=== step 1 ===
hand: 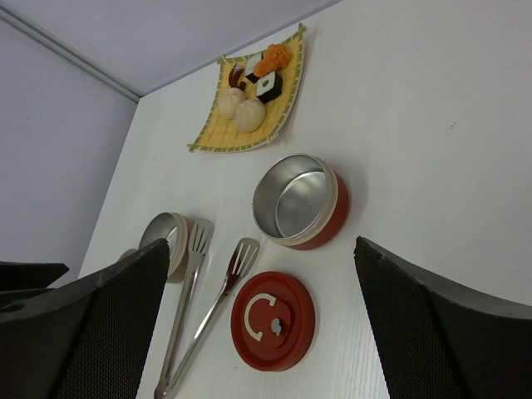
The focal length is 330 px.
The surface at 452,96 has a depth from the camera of 0.362 metres.
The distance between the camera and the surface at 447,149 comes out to 0.345 metres.
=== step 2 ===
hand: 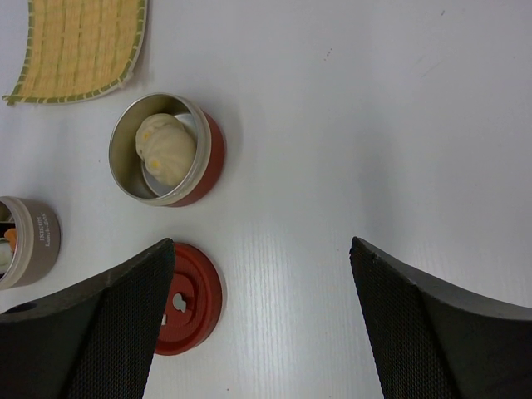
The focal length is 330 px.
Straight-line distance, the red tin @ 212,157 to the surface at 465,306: 0.274 metres.
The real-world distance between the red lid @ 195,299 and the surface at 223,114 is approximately 0.200 metres.
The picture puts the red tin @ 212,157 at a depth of 0.320 metres.
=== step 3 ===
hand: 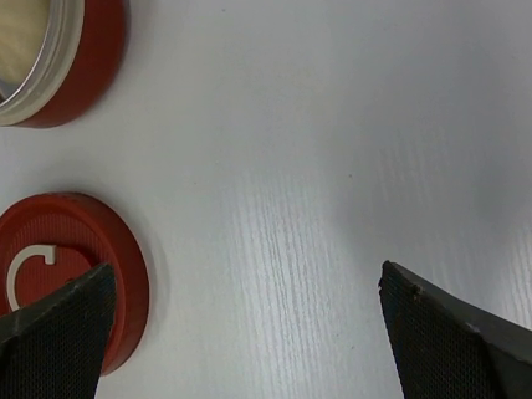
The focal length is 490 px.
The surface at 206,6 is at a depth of 0.252 metres.
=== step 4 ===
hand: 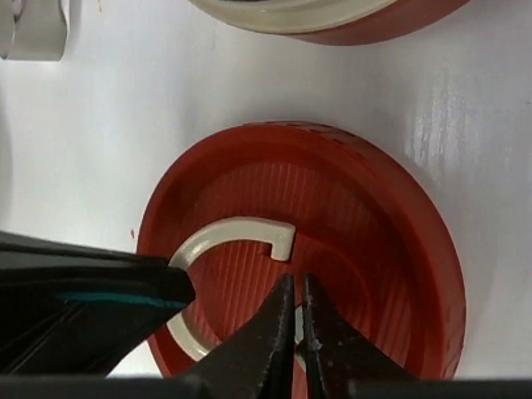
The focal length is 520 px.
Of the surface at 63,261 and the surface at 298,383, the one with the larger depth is the surface at 63,261.
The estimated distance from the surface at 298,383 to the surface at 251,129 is 0.085 metres.
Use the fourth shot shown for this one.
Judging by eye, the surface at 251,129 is 0.157 metres from the camera.
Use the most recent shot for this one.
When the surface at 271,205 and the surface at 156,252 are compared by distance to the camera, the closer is the surface at 271,205.
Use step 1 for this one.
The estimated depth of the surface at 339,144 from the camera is 0.440 metres.
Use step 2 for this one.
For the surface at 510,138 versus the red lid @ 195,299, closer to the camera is the surface at 510,138.
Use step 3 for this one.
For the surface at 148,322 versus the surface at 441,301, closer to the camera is the surface at 441,301.
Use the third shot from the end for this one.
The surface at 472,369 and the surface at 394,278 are 0.037 metres apart.
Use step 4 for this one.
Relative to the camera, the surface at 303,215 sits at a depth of 0.153 metres.
